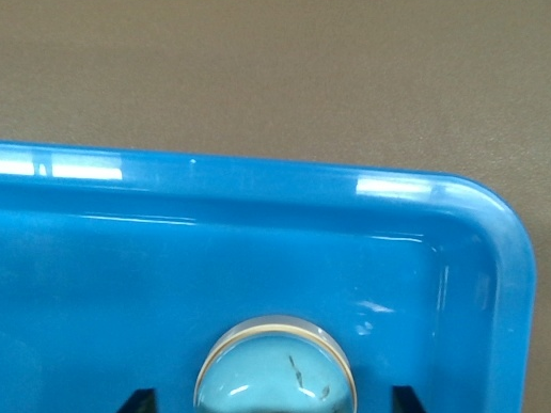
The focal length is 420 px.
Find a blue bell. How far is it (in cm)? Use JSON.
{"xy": [277, 400], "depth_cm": 13.6}
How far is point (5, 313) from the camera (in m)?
0.17
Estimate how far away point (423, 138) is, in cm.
17.1
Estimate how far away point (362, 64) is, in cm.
16.9
